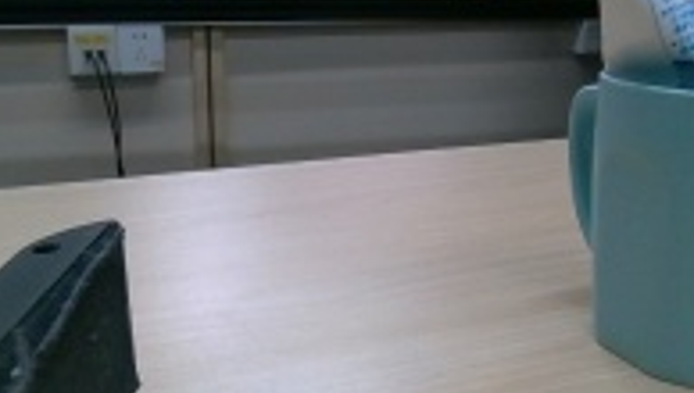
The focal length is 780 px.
How far does the camera sit from the surface at (516, 130)? Give it in millimeters.
1740

Which is at less depth: the surface at (481, 205) or the surface at (688, 66)?
surface at (688, 66)

How far away from the viewer does the surface at (620, 144) sit? Give it in millimeters.
259

From the camera, how far is the surface at (534, 44)? Give it in millimeters.
1692

camera to the surface at (567, 287) distance pls
Give it in millimeters.
348

For this image, determine the depth of the surface at (609, 133). Give it in millimeters.
264

